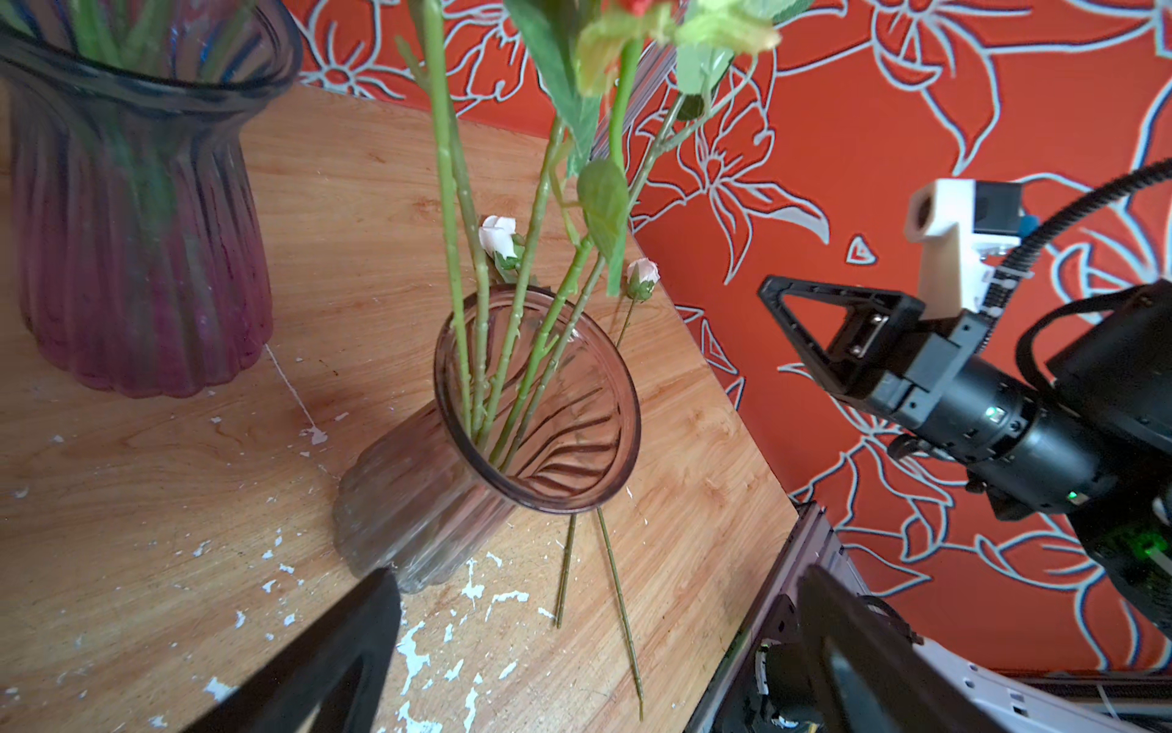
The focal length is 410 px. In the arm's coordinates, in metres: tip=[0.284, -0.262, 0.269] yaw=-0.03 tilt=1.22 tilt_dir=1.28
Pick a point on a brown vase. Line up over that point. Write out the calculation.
Brown vase: at (425, 499)
Spot straight below the gripper: (352, 663)
Offset right in the image ≈ -0.011 m (measured in the arm's xy plane; from this camera angle, the point appears right of the landing spot)
Offset up in the image ≈ 0.056 m
Image right, in the arm's axes = (cos(yaw), sin(yaw)) = (cos(-0.03), sin(-0.03)) = (1.000, -0.030)
Image up, in the arm's axes = (-sin(yaw), cos(yaw)) = (0.030, 1.000)
Move = offset right * image right + offset up * image up = -0.011 * (1.000, -0.030) + 0.056 * (0.030, 1.000) = (-0.009, 0.056) m
Goal = tip + move = (0.284, -0.262) + (-0.009, 0.056) = (0.275, -0.206) m
Length of the move = sqrt((-0.009)^2 + 0.056^2) = 0.057 m
Lined up to begin with (within 0.02 m)? 0.057 >= 0.02, so no
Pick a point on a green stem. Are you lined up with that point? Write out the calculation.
Green stem: at (636, 673)
Spot straight below the gripper: (352, 663)
Offset right in the image ≈ 0.232 m
Offset up in the image ≈ 0.000 m
Image right, in the arm's axes = (cos(yaw), sin(yaw)) = (cos(-0.03), sin(-0.03)) = (1.000, -0.030)
Image up, in the arm's axes = (-sin(yaw), cos(yaw)) = (0.030, 1.000)
Move = offset right * image right + offset up * image up = 0.232 * (1.000, -0.030) + 0.000 * (0.030, 1.000) = (0.232, -0.007) m
Goal = tip + move = (0.284, -0.262) + (0.232, -0.007) = (0.516, -0.269) m
Length of the move = sqrt(0.232^2 + (-0.007)^2) = 0.232 m
Lined up (within 0.02 m)? 0.232 >= 0.02, so no
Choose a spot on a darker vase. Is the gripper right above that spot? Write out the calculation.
Darker vase: at (144, 296)
Spot straight below the gripper: (352, 663)
Offset right in the image ≈ -0.156 m
Offset up in the image ≈ 0.127 m
Image right, in the arm's axes = (cos(yaw), sin(yaw)) = (cos(-0.03), sin(-0.03)) = (1.000, -0.030)
Image up, in the arm's axes = (-sin(yaw), cos(yaw)) = (0.030, 1.000)
Move = offset right * image right + offset up * image up = -0.156 * (1.000, -0.030) + 0.127 * (0.030, 1.000) = (-0.152, 0.132) m
Goal = tip + move = (0.284, -0.262) + (-0.152, 0.132) = (0.132, -0.130) m
Length of the move = sqrt((-0.152)^2 + 0.132^2) = 0.201 m
Lined up (within 0.02 m)? 0.201 >= 0.02, so no
